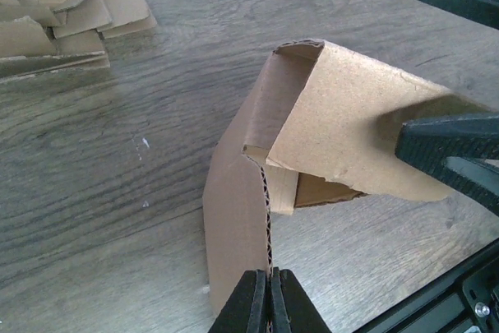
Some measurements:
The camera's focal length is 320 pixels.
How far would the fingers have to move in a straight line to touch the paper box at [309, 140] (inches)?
2.1
